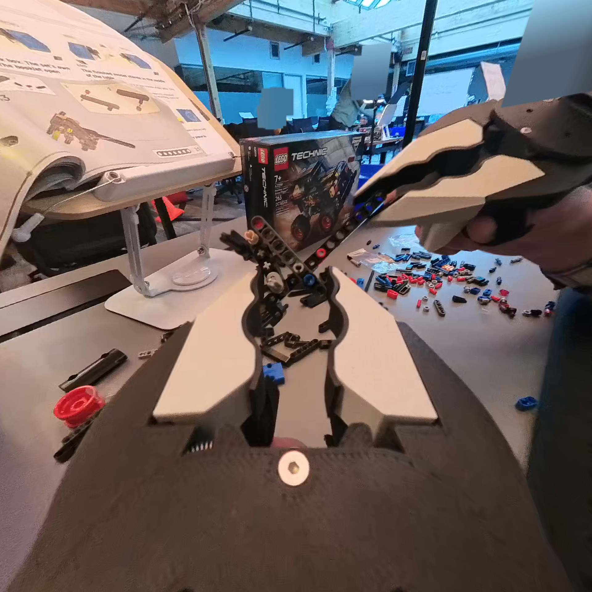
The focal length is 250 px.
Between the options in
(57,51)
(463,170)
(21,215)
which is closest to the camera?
(463,170)

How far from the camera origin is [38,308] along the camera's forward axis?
380 millimetres

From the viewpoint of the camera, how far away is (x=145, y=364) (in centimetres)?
7.6

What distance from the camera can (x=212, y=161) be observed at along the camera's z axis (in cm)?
34.1

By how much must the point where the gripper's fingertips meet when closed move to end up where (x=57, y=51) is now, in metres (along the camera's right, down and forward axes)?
(-0.271, -0.263, 0.131)

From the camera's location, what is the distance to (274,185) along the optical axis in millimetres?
385

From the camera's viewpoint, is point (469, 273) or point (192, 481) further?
point (469, 273)

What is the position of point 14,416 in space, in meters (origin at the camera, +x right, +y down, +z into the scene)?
(-0.264, 0.112, 0.232)

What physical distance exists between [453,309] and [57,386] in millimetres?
466

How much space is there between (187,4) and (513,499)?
25.855 ft

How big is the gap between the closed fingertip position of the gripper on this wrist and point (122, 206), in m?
0.224

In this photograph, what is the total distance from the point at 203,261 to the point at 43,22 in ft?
1.099

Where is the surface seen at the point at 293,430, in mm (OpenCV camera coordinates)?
(-2, 113, 208)

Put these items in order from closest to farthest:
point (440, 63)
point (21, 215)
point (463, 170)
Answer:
point (463, 170) → point (21, 215) → point (440, 63)

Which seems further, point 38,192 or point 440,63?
point 440,63

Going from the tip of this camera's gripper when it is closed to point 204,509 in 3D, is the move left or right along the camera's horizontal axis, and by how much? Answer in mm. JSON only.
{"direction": "left", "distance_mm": 16}

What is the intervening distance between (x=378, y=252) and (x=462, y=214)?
0.336 metres

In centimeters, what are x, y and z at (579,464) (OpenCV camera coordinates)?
(18.4, 10.9, 16.1)

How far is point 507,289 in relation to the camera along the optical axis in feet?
1.169

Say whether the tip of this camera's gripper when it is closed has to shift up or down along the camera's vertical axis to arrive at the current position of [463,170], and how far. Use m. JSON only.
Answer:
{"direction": "up", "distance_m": 0.074}

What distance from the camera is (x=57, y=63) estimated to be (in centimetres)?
27.3

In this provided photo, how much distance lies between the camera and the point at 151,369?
0.075m

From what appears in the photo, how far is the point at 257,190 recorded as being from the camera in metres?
0.403

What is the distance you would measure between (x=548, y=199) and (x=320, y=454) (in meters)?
0.189

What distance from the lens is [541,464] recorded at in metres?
0.167

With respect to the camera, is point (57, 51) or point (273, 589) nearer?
point (273, 589)

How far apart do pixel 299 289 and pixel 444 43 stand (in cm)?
716.4
